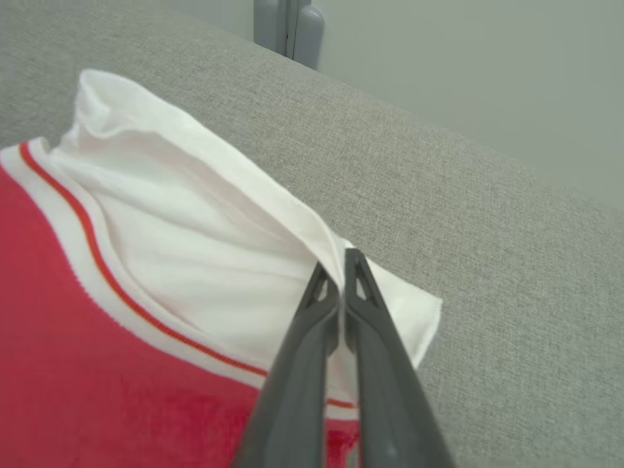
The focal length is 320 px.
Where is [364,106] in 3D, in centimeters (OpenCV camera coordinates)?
(3.8, -9.2, 22.8)

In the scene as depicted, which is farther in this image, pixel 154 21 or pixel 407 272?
pixel 154 21

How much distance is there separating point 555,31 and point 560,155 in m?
0.207

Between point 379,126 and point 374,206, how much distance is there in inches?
2.71

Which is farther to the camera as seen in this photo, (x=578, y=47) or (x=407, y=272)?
(x=578, y=47)

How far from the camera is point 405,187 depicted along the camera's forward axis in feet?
0.651

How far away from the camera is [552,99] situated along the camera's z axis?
426 mm

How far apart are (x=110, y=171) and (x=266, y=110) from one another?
97 mm

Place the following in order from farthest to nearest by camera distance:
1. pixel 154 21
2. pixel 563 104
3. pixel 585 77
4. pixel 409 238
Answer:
pixel 563 104
pixel 585 77
pixel 154 21
pixel 409 238

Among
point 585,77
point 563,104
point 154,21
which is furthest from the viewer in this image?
point 563,104

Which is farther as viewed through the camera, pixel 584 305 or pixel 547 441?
pixel 584 305

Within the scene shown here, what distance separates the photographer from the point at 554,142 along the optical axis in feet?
1.573

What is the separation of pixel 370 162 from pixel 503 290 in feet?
0.357

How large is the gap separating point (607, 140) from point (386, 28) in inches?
14.30

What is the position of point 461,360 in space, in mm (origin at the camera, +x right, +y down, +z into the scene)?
(75, 63, 157)

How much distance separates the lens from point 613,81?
37.6 centimetres

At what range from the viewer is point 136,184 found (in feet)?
0.480

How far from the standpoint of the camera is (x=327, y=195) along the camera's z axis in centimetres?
18.2

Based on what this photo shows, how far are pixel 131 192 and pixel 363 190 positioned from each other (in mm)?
119

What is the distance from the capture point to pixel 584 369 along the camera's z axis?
0.556 feet

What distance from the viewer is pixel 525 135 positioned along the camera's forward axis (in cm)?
48.9

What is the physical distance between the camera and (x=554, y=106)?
1.419 ft

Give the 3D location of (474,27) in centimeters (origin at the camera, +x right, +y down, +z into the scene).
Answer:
(20.8, -26.3, 39.3)
